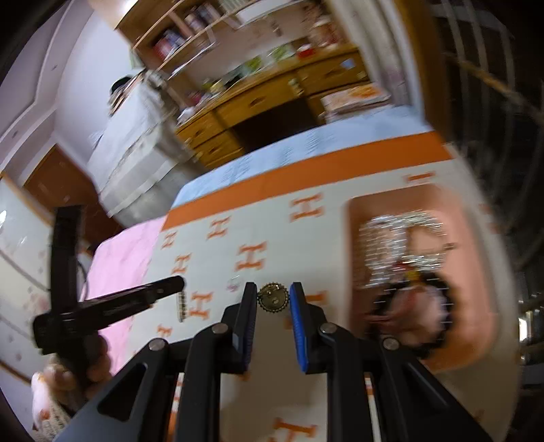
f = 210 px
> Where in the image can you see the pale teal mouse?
Not found
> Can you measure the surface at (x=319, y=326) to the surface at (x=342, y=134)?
37.9 cm
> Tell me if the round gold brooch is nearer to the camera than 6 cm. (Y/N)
N
